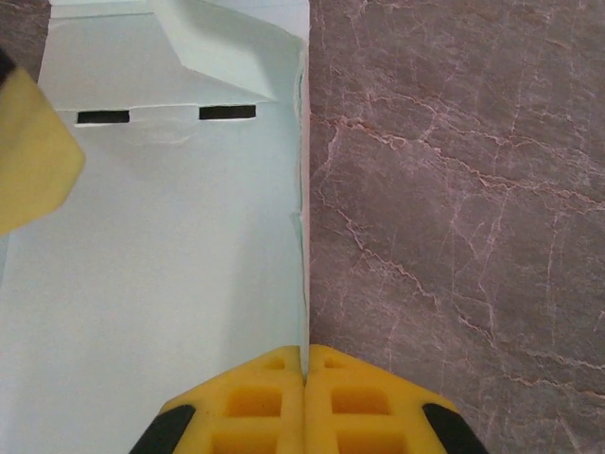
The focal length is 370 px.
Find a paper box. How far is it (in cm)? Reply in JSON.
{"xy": [163, 278], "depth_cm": 12.1}
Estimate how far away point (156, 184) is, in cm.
12.8
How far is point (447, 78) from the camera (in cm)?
15.3
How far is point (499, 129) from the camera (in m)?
0.150
